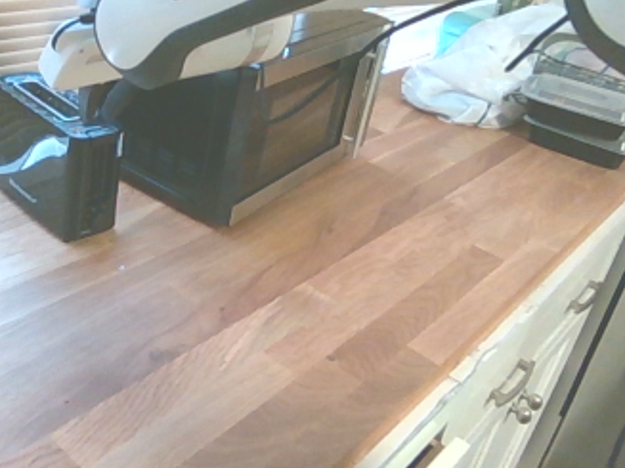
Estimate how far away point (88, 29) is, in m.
0.732
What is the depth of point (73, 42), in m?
0.725
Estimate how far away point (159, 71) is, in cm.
59.2
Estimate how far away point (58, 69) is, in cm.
74.2
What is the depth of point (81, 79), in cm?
77.2
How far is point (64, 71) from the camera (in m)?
0.743
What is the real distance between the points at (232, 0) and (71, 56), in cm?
25.3
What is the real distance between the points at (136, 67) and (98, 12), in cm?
5.8
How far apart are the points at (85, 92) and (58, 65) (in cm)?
10.5
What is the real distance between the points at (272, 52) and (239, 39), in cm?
5.2
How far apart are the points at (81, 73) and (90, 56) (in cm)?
2.3
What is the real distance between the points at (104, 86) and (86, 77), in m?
0.053
